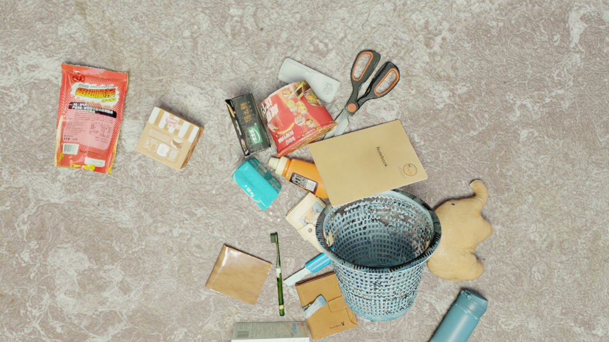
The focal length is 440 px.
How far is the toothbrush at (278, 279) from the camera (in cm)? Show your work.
Edges: (273, 232), (283, 316)
Real size across the line of sight ≈ 18.2 cm
Size in the image = √((283 − 273)² + (316 − 232)²) = 85 px
Distance = focal length × real size / size in the image = 440 × 18.2 / 85 = 94.2 cm
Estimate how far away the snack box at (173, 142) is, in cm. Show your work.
Edges: (144, 127), (193, 150)
Real size across the line of sight ≈ 10.8 cm
Size in the image = √((193 − 144)² + (150 − 127)²) = 54 px
Distance = focal length × real size / size in the image = 440 × 10.8 / 54 = 88.0 cm
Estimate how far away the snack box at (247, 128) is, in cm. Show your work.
Edges: (238, 96), (258, 152)
Real size across the line of sight ≈ 11.7 cm
Size in the image = √((258 − 238)² + (152 − 96)²) = 59 px
Distance = focal length × real size / size in the image = 440 × 11.7 / 59 = 87.3 cm
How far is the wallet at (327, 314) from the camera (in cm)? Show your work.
Edges: (317, 275), (336, 333)
Real size across the line of sight ≈ 13.2 cm
Size in the image = √((336 − 317)² + (333 − 275)²) = 61 px
Distance = focal length × real size / size in the image = 440 × 13.2 / 61 = 95.2 cm
